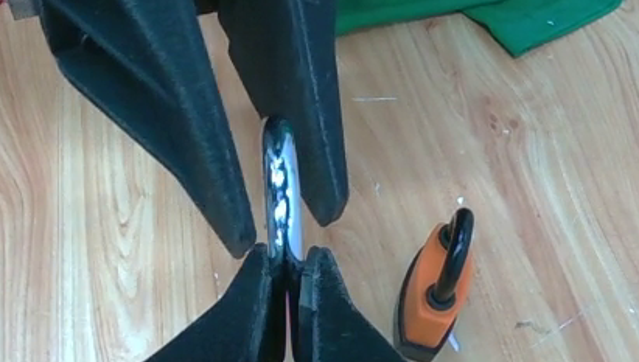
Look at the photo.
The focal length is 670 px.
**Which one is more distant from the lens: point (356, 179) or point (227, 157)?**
point (356, 179)

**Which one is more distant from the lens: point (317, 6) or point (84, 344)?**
point (84, 344)

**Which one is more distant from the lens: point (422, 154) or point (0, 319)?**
point (422, 154)

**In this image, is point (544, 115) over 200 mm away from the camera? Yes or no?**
yes

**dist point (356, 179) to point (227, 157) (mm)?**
around 180 mm

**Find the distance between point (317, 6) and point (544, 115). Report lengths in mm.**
around 234 mm

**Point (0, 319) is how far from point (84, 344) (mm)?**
around 37 mm

